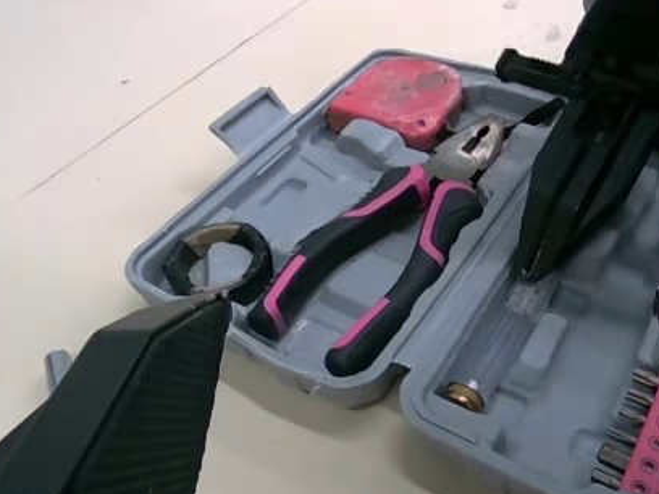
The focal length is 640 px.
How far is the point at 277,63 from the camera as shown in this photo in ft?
1.372

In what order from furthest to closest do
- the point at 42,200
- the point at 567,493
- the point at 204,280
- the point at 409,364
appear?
the point at 42,200
the point at 204,280
the point at 409,364
the point at 567,493

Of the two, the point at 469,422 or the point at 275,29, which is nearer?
the point at 469,422

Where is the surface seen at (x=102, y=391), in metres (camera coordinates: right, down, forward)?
(-0.023, 0.015, 0.068)

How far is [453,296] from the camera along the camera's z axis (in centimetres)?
22.3

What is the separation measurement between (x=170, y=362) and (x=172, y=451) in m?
0.011

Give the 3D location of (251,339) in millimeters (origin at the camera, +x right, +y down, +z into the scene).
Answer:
(-28, 33, 233)

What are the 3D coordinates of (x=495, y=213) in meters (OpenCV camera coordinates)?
(0.066, -0.013, 0.250)

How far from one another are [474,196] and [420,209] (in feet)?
0.080

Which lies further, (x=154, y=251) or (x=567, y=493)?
(x=154, y=251)

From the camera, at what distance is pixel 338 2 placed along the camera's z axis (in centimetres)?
47.2

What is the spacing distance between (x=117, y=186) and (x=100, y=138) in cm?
5.7

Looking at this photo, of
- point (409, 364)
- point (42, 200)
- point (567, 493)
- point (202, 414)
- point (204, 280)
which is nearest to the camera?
point (202, 414)

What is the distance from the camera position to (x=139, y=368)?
7.2cm

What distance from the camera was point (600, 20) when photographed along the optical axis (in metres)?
0.201

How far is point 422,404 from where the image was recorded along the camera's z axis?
192 millimetres

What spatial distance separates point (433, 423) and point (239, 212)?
0.144 meters

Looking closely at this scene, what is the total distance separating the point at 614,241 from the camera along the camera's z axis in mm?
229

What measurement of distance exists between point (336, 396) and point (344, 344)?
18 millimetres

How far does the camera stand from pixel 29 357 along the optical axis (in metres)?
0.270

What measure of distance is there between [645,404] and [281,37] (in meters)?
0.349

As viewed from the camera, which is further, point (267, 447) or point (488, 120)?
point (488, 120)

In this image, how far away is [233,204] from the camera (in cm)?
29.3
